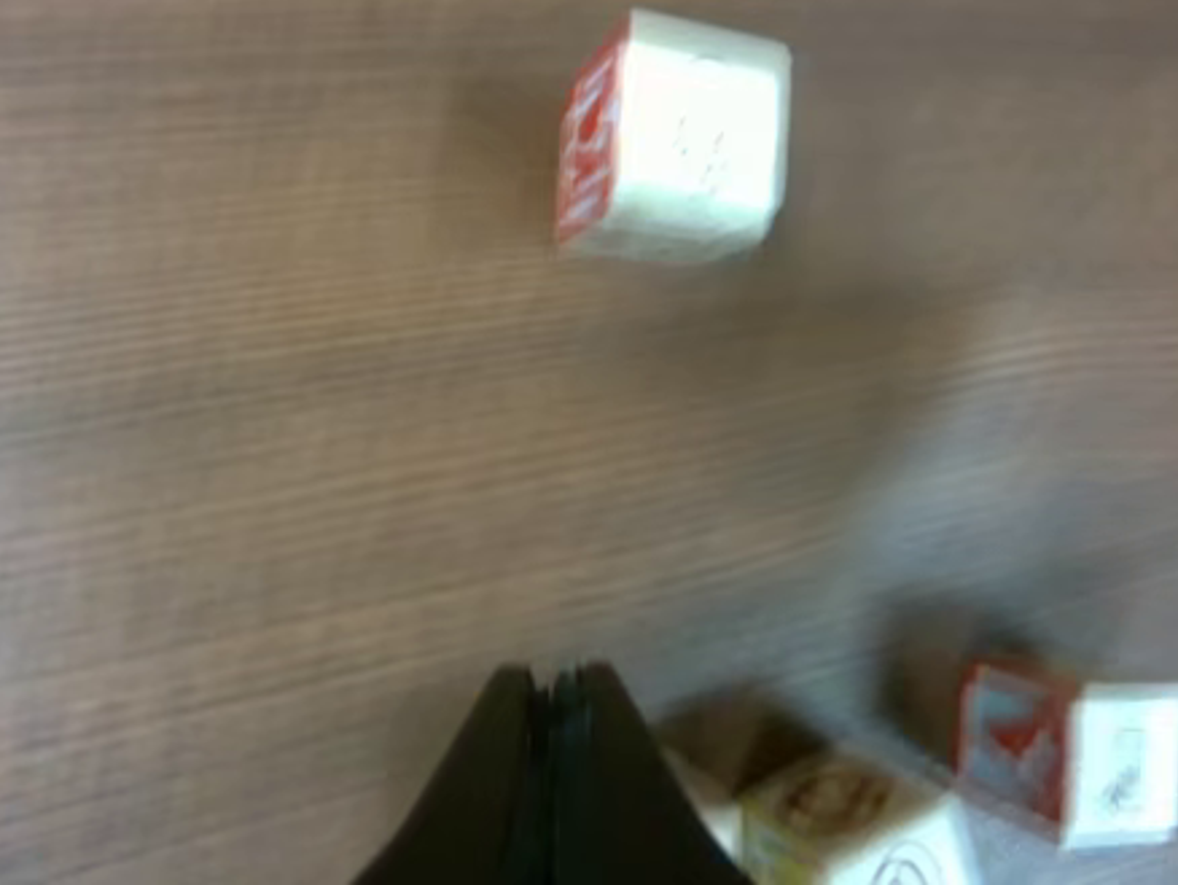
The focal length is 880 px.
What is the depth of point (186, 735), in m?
0.14
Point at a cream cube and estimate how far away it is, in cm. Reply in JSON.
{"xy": [848, 821], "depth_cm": 15.3}
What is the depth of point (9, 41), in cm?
13.8
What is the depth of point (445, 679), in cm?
15.6
